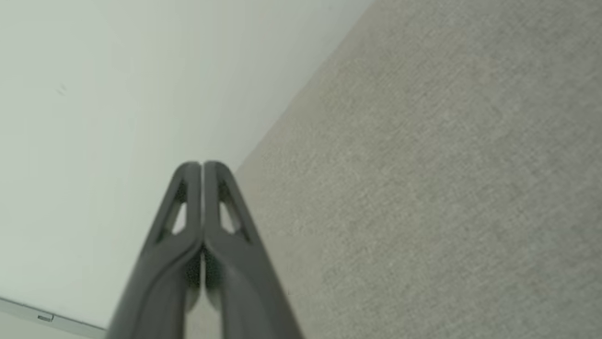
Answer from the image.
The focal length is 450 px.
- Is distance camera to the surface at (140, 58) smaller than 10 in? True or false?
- False
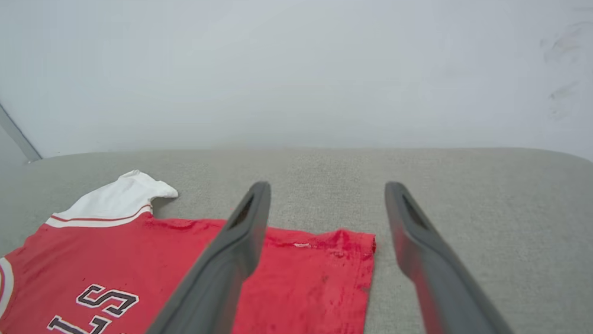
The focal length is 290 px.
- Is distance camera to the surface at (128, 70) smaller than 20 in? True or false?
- False
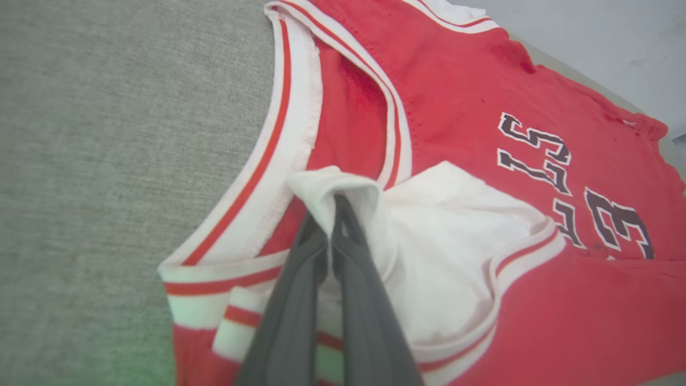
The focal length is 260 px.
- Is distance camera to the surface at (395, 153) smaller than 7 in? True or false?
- True
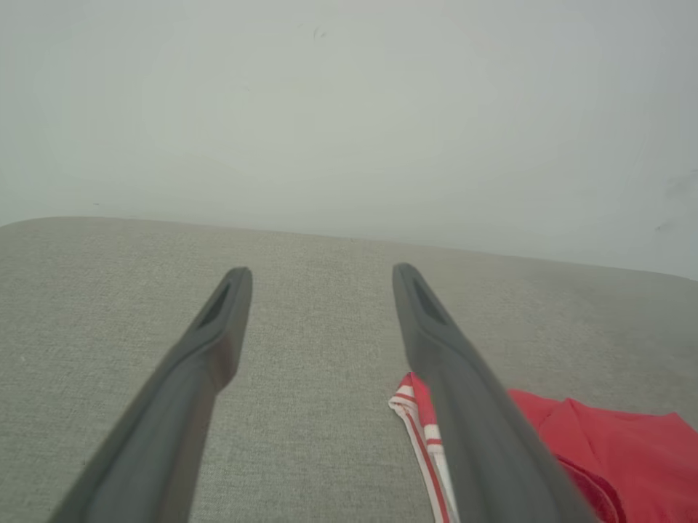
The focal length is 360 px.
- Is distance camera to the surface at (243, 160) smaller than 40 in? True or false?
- True
